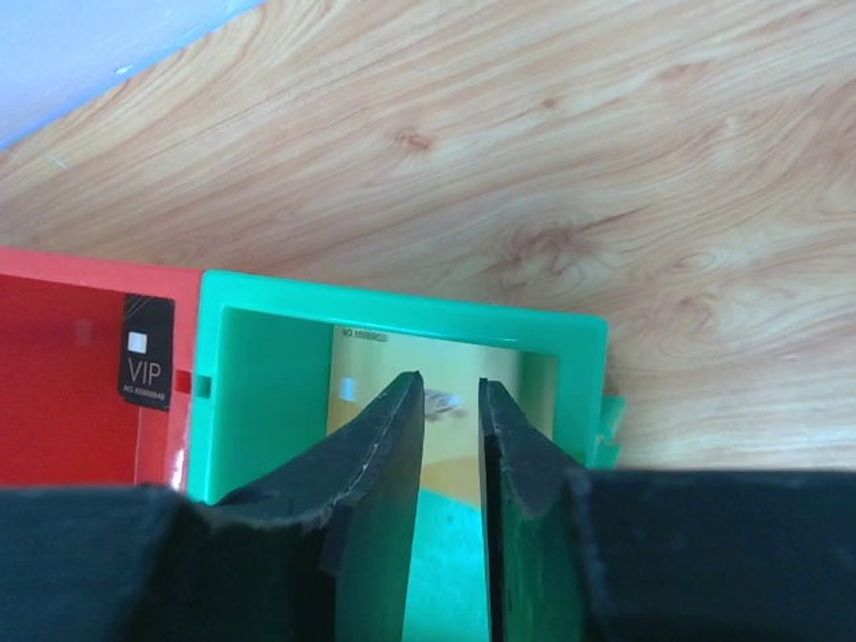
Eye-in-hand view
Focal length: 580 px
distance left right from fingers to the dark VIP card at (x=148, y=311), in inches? Left: 5.5 in.
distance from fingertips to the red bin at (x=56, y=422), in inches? 7.9 in.
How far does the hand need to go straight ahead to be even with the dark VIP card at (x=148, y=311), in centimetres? 8.4 cm.
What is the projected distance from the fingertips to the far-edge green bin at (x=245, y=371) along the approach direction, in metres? 0.020 m.
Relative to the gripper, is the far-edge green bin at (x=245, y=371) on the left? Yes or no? Yes.
